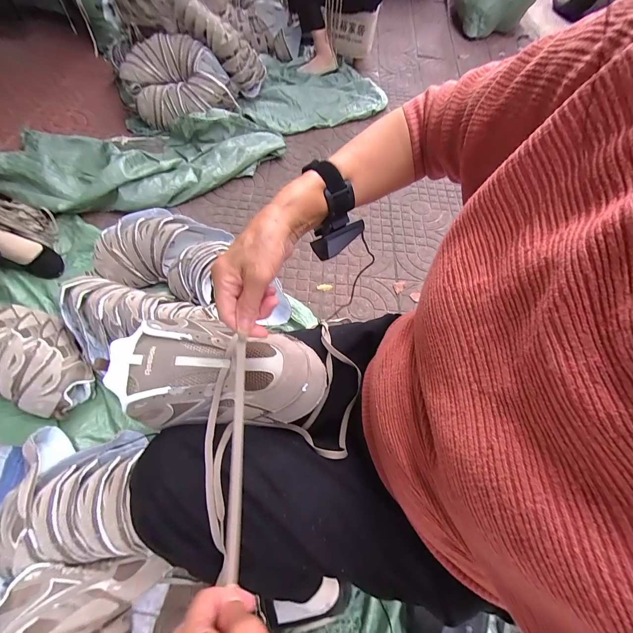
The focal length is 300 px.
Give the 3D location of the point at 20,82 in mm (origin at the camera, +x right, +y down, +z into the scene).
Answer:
(-1084, -855, 1081)

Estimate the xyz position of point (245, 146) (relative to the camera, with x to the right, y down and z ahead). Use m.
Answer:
(-0.271, -0.648, 1.127)

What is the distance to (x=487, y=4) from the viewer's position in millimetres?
1652

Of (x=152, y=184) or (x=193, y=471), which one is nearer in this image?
(x=193, y=471)

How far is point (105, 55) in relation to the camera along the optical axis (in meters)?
1.21

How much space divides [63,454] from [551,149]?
2.758 feet

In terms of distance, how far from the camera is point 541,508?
14.8 cm

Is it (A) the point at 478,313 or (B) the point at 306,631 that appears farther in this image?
(B) the point at 306,631

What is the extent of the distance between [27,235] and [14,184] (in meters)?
0.22

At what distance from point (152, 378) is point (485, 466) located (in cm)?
33.5

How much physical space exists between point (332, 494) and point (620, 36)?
1.385ft

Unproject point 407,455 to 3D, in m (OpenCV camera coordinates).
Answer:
(0.084, 0.127, 0.271)

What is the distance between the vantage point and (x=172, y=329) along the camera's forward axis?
0.38m

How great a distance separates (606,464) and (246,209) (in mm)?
1104

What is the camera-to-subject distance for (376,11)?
4.716ft

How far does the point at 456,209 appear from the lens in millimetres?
1182

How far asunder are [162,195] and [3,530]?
0.89 m

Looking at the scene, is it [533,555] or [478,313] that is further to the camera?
[478,313]

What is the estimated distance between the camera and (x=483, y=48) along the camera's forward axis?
1.79 meters

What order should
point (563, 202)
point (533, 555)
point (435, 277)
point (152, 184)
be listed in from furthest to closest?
1. point (152, 184)
2. point (435, 277)
3. point (563, 202)
4. point (533, 555)

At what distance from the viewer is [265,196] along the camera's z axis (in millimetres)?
1117

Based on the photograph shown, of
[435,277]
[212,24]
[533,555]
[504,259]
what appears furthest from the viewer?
[212,24]

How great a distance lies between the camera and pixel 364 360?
418mm
